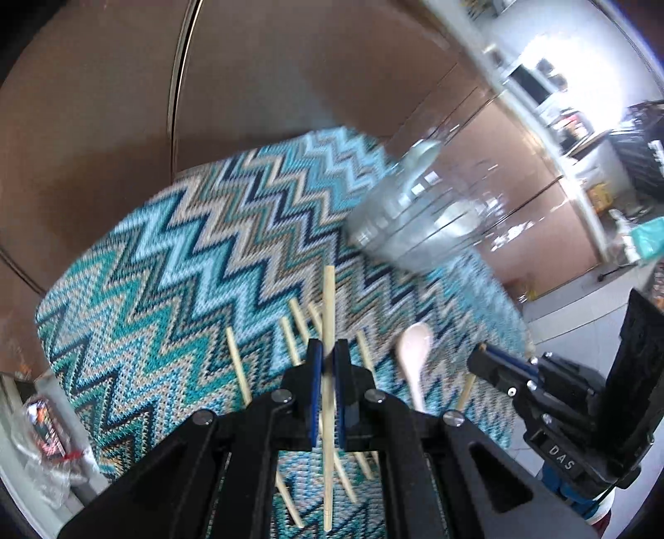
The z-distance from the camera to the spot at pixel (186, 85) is 16.3 centimetres.
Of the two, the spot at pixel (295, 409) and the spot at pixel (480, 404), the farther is the spot at pixel (480, 404).
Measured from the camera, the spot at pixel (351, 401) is 7.6 centimetres away.
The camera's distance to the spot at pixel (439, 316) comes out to 32.3 centimetres.
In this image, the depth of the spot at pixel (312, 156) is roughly 33.6 centimetres.
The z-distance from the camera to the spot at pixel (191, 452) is 5.1 centimetres.
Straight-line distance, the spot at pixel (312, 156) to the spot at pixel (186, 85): 20.7 centimetres.
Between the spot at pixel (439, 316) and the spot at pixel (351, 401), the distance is 28.6 centimetres.
